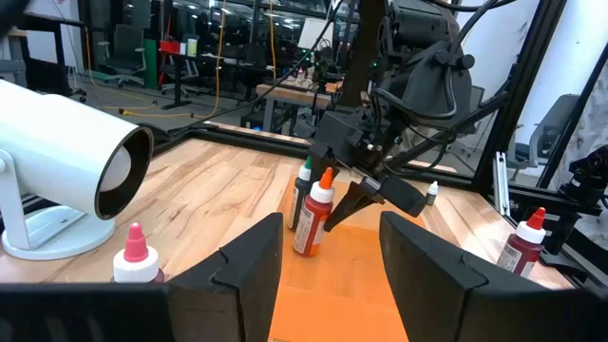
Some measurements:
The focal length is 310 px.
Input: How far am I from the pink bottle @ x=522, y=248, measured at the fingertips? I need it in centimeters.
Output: Roughly 36.2 centimeters.
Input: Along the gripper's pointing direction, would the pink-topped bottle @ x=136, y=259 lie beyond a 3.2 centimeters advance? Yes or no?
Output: Yes.
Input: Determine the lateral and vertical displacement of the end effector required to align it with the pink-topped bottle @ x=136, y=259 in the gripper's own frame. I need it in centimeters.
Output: Left 12.5 centimeters / down 6.9 centimeters.
